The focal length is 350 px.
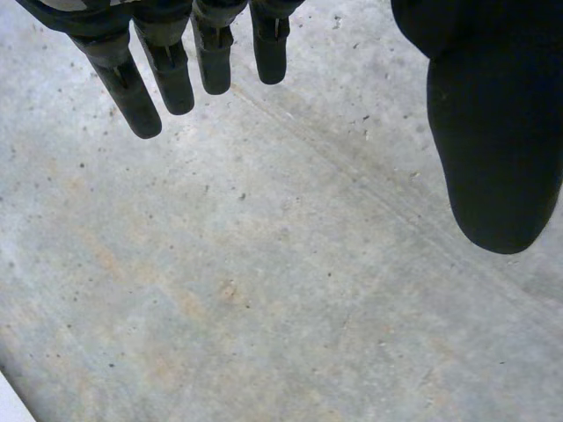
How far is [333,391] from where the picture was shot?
0.446 meters

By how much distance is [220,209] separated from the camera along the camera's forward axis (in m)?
0.523

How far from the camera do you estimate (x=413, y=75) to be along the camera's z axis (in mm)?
519

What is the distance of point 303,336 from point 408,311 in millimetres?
144

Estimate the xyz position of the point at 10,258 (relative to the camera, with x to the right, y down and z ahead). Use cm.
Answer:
(-44.5, 7.2, 56.1)

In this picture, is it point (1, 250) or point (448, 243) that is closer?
point (448, 243)

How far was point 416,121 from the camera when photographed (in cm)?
50.4

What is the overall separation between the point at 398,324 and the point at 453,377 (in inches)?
3.52

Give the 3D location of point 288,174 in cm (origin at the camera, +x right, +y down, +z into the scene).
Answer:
(0.8, -5.9, 51.8)

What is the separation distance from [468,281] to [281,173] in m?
0.296

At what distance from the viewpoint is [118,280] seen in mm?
524

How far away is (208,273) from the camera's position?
1.656 feet

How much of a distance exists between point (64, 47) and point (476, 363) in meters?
0.843

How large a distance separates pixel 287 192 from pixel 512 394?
38.3 cm

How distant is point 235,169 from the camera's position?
533mm

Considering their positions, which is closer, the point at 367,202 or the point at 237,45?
the point at 367,202

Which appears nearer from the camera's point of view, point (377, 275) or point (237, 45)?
point (377, 275)

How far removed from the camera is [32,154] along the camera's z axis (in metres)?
0.597

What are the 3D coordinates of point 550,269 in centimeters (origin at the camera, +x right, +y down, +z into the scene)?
(34.2, 7.1, 43.7)

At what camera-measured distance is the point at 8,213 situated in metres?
0.580

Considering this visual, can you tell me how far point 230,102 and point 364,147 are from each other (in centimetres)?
22.6
